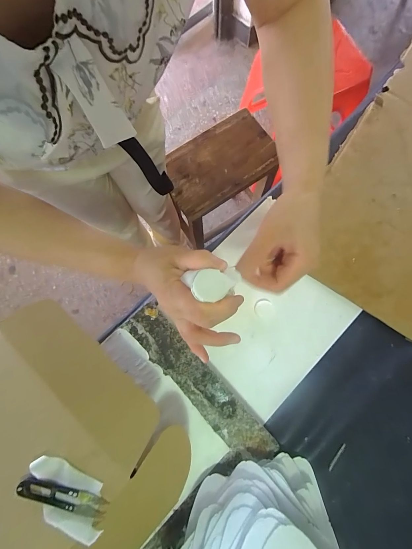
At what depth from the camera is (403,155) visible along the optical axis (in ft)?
1.650

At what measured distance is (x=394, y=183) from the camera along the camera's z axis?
49.0 centimetres

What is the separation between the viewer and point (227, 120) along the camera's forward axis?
2.557 feet

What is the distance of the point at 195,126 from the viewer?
53.80 inches

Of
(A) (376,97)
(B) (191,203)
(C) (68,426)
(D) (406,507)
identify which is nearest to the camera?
(C) (68,426)

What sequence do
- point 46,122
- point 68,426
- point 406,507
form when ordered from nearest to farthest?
point 46,122, point 68,426, point 406,507

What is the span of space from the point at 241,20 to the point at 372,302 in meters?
1.682

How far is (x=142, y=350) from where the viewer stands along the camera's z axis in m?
0.416

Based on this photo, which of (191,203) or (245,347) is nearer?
(245,347)

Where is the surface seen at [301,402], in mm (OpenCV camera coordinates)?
(158, 212, 427)

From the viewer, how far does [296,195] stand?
0.856ft

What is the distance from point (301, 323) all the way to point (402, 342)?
0.176m

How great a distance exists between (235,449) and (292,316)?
0.743 feet

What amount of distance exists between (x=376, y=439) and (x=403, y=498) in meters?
0.086

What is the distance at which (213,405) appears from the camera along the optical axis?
40.0 centimetres

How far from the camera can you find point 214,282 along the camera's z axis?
234 mm

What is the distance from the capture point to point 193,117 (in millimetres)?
1374

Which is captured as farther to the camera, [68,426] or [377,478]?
[377,478]

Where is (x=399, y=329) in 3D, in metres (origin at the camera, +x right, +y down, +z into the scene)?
(0.325, 0.093, 0.434)

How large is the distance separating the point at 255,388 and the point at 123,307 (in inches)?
36.25

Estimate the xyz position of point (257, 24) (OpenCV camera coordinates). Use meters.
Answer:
(0.057, -0.275, 0.284)

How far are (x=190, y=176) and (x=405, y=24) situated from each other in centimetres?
181.8

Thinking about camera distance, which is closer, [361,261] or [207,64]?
[361,261]
